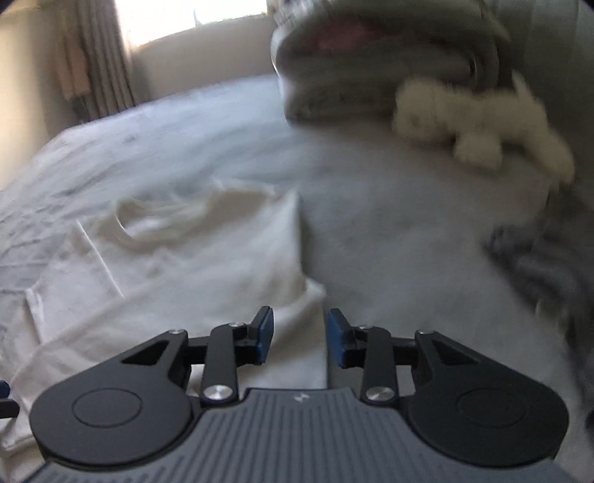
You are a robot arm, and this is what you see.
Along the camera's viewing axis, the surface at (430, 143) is 14.2 inches out.
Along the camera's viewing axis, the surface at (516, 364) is 5.0 inches out.
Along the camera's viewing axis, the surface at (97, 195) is 15.2 inches out.
